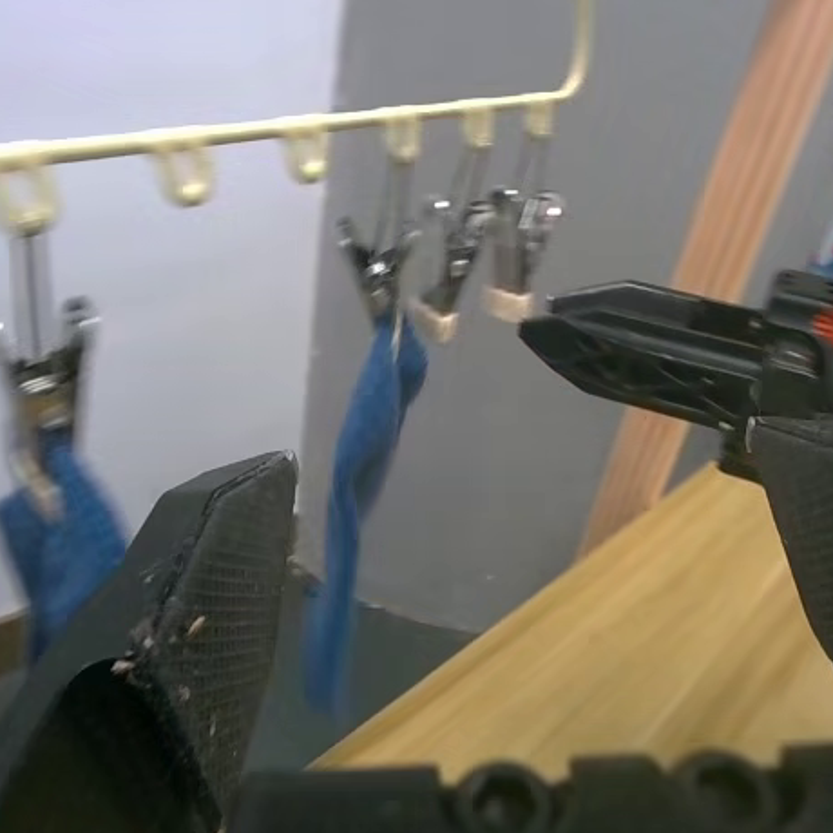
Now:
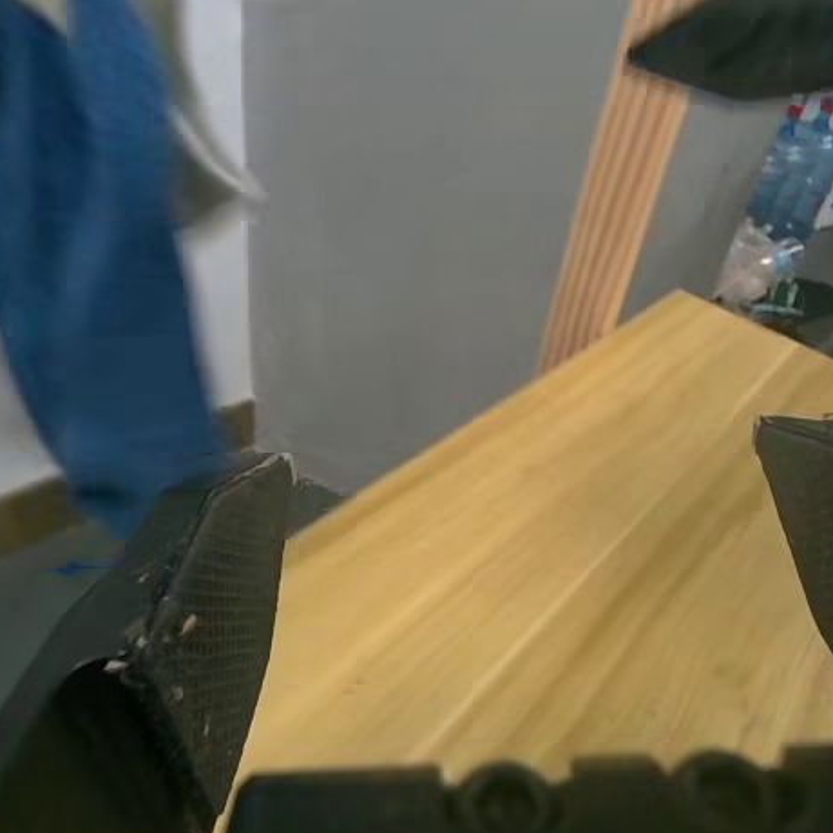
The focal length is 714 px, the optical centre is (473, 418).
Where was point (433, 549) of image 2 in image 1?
[517, 711]
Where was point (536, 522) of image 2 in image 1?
[601, 688]
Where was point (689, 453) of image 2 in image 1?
[728, 625]
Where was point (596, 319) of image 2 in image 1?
[644, 492]
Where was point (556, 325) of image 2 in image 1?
[609, 495]
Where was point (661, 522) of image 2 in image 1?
[707, 691]
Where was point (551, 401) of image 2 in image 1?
[608, 571]
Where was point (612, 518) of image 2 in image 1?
[665, 686]
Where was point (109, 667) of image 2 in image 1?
on the gripper
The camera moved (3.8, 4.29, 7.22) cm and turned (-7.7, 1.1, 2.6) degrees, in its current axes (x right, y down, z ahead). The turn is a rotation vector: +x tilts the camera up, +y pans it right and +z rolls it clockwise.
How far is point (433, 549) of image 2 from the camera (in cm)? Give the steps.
Match in image 1: (517, 711)
Lens distortion: small
Corrected for the turn = (517, 711) rotated by (7.7, -1.1, -2.6) degrees = (512, 602)
Shift in x = 512 - 433 = 79 px
Pixels from centre = 512 - 473 = 39 px
Depth = (focal length * move right - pixels from centre * move ahead) / shift = (714 * 3.8 - 39 * 7.22) / 79 = (2713.2 - 281.58) / 79 = 2431.62 / 79 = 30.8 cm
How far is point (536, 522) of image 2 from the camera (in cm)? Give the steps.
Match in image 1: (601, 688)
Lens distortion: small
Corrected for the turn = (601, 688) rotated by (7.7, -1.1, -2.6) degrees = (592, 577)
Shift in x = 592 - 536 = 56 px
Pixels from centre = 592 - 473 = 119 px
Depth = (focal length * move right - pixels from centre * move ahead) / shift = (714 * 3.8 - 119 * 7.22) / 56 = (2713.2 - 859.18) / 56 = 1854.02 / 56 = 33.1 cm
